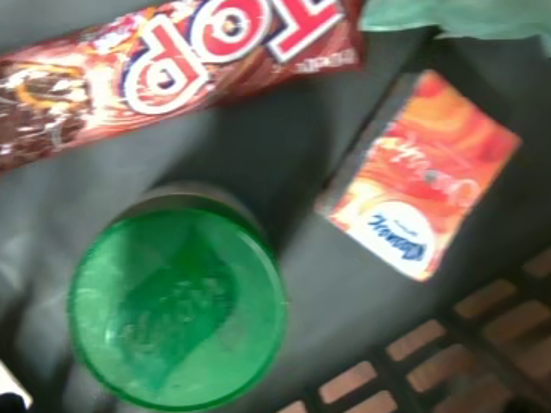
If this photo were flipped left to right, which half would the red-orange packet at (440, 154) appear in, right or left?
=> Left
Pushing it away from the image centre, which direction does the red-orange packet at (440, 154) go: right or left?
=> Right
